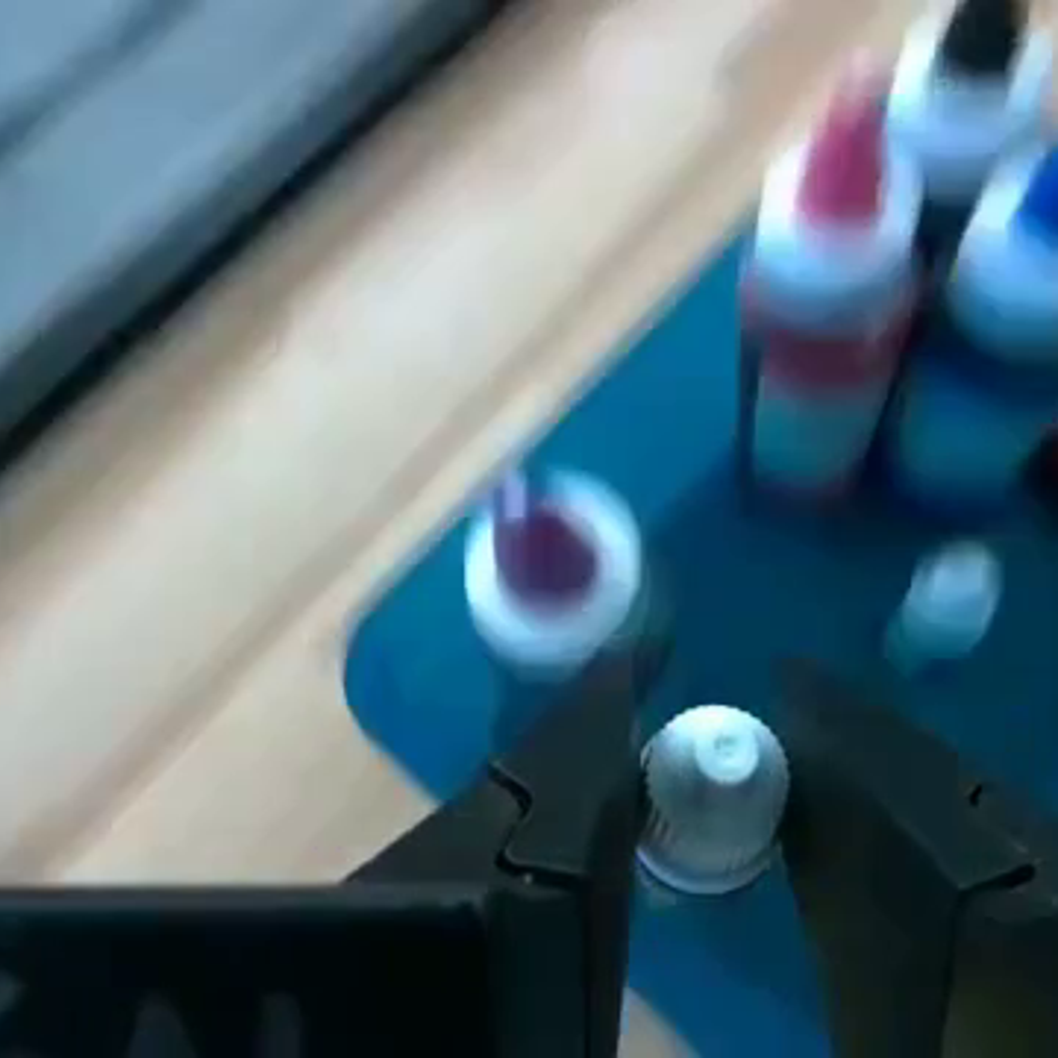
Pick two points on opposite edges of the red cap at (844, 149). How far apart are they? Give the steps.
Physical span ≈ 1.2 cm
Edges: (809, 149), (883, 149)
Apparent span = 883 − 809 = 74 px
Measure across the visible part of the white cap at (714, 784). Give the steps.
Physical span ≈ 1.8 cm
Edges: (708, 892), (719, 707)
Apparent span = √((719 − 708)² + (892 − 707)²) = 185 px
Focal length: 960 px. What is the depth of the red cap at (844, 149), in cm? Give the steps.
Distance = focal length × physical span / apparent span = 960 × 1.2 / 74 = 15.6 cm
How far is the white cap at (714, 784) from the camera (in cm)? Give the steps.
Distance = focal length × physical span / apparent span = 960 × 1.8 / 185 = 9.3 cm
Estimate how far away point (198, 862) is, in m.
0.227
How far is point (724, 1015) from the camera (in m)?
0.204
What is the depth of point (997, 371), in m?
0.177
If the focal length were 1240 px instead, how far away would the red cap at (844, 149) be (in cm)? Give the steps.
Distance = focal length × physical span / apparent span = 1240 × 1.2 / 74 = 20.1 cm
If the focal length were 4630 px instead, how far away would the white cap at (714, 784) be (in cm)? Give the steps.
Distance = focal length × physical span / apparent span = 4630 × 1.8 / 185 = 45.0 cm
